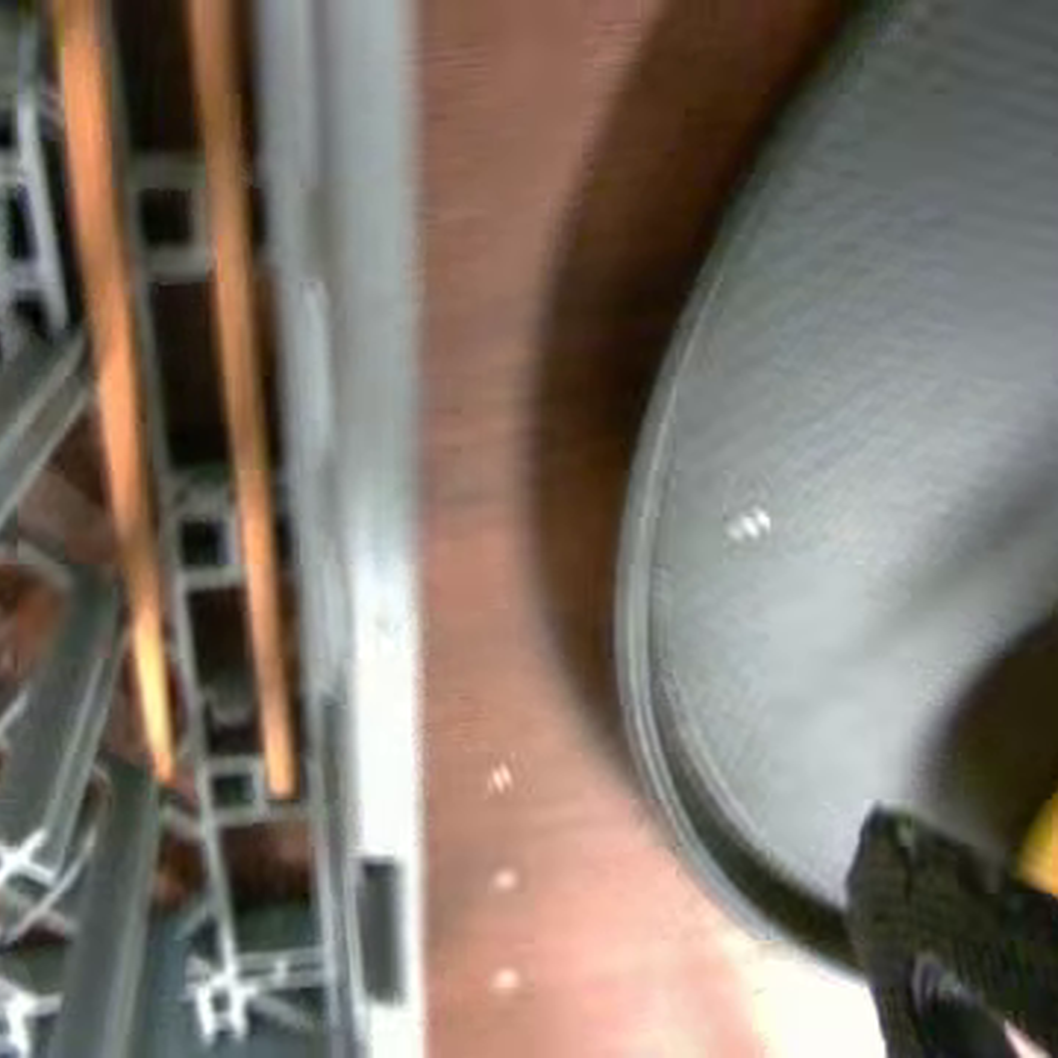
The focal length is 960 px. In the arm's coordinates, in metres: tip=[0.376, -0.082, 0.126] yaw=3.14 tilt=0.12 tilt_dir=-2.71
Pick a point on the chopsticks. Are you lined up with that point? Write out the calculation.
Chopsticks: at (116, 383)
Spot straight below the gripper: (364, 696)
Gap right in the picture ≈ -0.041 m
Gap up in the picture ≈ 0.022 m
Picture right, in the arm's axes = (cos(yaw), sin(yaw)) = (cos(3.14), sin(3.14)) = (-1.000, 0.002)
Picture up, in the arm's axes = (-sin(yaw), cos(yaw)) = (-0.002, -1.000)
Move = gap right · picture right + gap up · picture up = -0.041 · (-1.000, 0.002) + 0.022 · (-0.002, -1.000) = (0.041, -0.022) m
New position = tip + move = (0.376, -0.082) + (0.041, -0.022) = (0.417, -0.104) m
Distance to move = √(0.041² + (-0.022)²) = 0.047 m
Lined up (within 0.02 m)? 0.047 ≥ 0.02, so no
